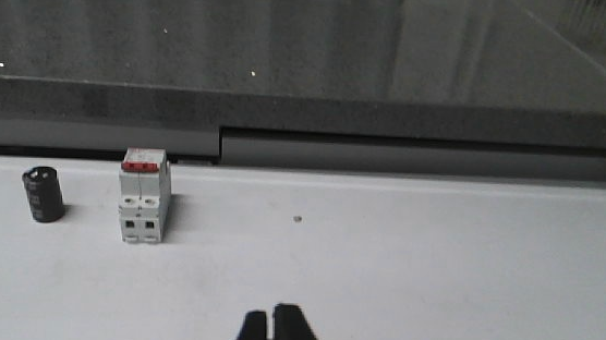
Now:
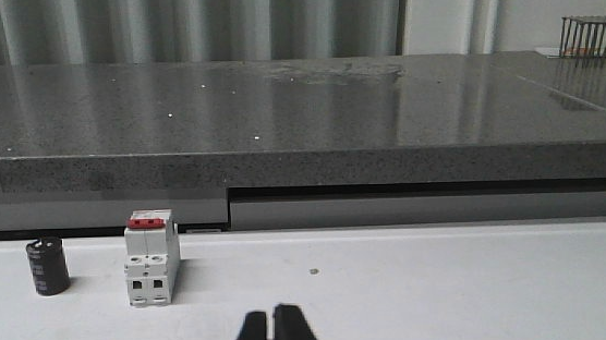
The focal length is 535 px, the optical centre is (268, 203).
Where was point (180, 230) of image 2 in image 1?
[172, 161]
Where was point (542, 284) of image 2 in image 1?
[505, 249]
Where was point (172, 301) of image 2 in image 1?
[163, 240]
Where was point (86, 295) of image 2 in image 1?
[80, 226]
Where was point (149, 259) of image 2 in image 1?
[142, 202]
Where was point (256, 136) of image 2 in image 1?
[253, 71]
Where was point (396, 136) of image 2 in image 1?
[392, 85]
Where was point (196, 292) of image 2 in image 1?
[186, 232]
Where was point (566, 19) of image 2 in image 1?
out of view
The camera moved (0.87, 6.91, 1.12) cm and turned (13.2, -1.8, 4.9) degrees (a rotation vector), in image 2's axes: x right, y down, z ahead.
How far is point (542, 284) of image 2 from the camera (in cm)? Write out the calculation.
Same point in image 1: (505, 249)
Lens distortion: small
Without the rotation = (505, 249) rotated by (-13.2, 1.8, -4.9) degrees = (545, 357)
Parallax in y = 357 − 284 = 73 px
Pixels from centre = 357 − 203 = 154 px
Depth = (focal length × move down − pixels from centre × move ahead) ÷ parallax = (535 × 6.91 − 154 × 1.12) ÷ 73 = (3696.85 − 172.48) ÷ 73 = 3524.37 ÷ 73 = 48.3 cm
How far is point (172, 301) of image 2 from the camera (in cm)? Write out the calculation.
Same point in image 1: (163, 240)
Lens distortion: small
Without the rotation = (163, 240) rotated by (-13.2, 1.8, -4.9) degrees = (185, 376)
Parallax in y = 376 − 301 = 75 px
Pixels from centre = 376 − 203 = 173 px
Depth = (focal length × move down − pixels from centre × move ahead) ÷ parallax = (535 × 6.91 − 173 × 1.12) ÷ 75 = (3696.85 − 193.76) ÷ 75 = 3503.09 ÷ 75 = 46.7 cm
